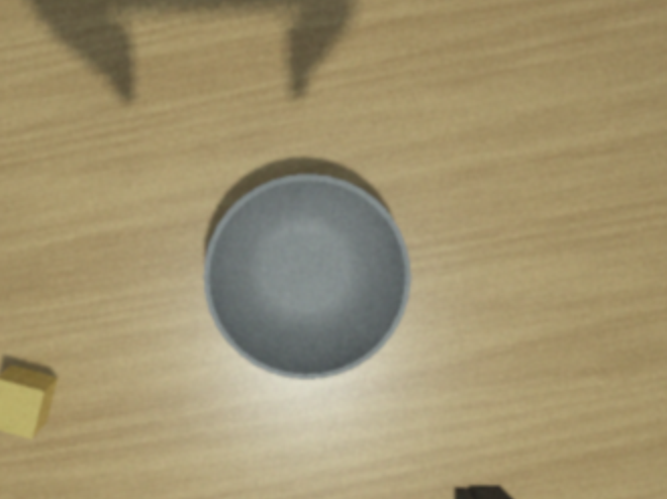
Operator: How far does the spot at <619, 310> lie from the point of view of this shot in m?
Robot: Depth: 0.447 m.
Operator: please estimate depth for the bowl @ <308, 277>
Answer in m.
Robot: Roughly 0.426 m from the viewpoint.
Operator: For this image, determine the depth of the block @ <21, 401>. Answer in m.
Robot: Roughly 0.396 m.
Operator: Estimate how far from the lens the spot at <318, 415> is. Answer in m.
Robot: Somewhere near 0.439 m.
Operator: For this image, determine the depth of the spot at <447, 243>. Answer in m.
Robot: It's about 0.435 m away.
